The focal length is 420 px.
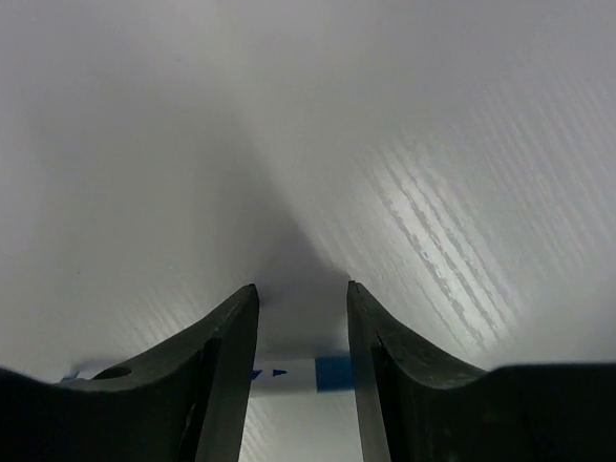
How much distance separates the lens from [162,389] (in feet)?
0.200

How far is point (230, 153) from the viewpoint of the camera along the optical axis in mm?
143

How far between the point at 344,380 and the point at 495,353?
0.060 m

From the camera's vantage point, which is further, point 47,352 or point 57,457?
point 47,352

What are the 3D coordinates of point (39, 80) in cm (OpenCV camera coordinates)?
(-8.8, -4.9, 13.7)

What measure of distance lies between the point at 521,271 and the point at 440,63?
0.082 m

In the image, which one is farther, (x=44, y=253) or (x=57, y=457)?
(x=44, y=253)

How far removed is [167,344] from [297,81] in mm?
94

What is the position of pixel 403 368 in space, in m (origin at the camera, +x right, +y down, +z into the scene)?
(0.017, 0.025, 0.074)

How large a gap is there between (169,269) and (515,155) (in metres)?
0.130

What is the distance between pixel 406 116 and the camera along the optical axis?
144 millimetres

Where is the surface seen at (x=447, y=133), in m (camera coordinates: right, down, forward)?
(0.049, -0.034, 0.145)

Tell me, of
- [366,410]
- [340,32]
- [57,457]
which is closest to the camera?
[57,457]

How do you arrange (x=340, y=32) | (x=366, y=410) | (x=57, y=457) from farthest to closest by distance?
(x=340, y=32), (x=366, y=410), (x=57, y=457)

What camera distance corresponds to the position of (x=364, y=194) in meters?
0.147

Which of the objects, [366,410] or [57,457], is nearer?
[57,457]

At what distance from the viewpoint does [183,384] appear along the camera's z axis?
0.224 ft

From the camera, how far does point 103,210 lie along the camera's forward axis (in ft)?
0.471

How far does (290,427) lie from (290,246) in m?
0.071

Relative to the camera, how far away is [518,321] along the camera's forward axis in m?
0.156

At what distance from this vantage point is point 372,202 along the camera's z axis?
147mm

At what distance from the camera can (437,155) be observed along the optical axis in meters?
0.146

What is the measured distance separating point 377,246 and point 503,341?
0.208 ft
